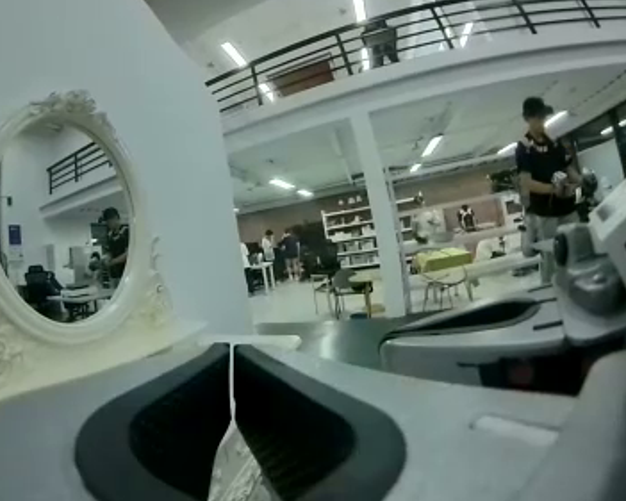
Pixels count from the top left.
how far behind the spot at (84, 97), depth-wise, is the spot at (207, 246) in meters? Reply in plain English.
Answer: 0.704m, approximately.
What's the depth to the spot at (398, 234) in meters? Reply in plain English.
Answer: Close to 3.188m.
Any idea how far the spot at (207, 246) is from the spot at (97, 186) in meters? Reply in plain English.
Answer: roughly 0.624m
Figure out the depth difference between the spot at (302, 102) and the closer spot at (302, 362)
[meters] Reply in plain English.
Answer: Roughly 2.999m farther from the camera.
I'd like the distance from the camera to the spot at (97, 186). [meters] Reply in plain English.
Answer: It's roughly 0.628m from the lens.
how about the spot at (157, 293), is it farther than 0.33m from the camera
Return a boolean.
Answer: true
